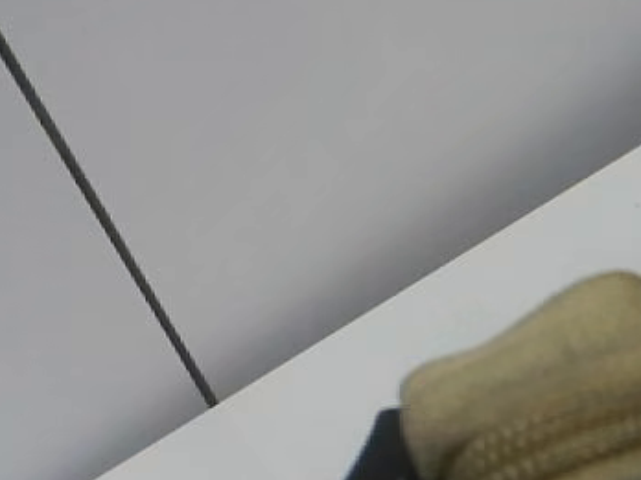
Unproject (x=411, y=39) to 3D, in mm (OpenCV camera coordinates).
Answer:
(52, -116, 519)

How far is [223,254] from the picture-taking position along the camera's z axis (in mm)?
523

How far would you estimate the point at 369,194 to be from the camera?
550mm

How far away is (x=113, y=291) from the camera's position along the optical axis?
0.501m

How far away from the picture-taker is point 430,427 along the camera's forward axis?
0.101m

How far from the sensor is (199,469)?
18.57 inches

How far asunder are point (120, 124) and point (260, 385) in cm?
16.0

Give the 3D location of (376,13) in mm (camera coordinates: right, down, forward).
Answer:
(31, -126, 503)

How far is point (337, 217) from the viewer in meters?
0.546

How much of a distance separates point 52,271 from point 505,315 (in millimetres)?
238

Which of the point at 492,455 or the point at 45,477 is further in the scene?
the point at 45,477

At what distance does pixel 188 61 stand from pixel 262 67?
40 millimetres

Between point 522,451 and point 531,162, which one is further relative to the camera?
point 531,162

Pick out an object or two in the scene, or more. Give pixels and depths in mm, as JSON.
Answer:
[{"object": "grey panelled wall", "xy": [389, 46], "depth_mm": 515}]

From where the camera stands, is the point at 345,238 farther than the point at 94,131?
Yes

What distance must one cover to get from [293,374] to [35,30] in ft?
0.716

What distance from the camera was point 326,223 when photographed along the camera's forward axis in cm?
54.5

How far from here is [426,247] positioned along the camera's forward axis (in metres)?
0.585
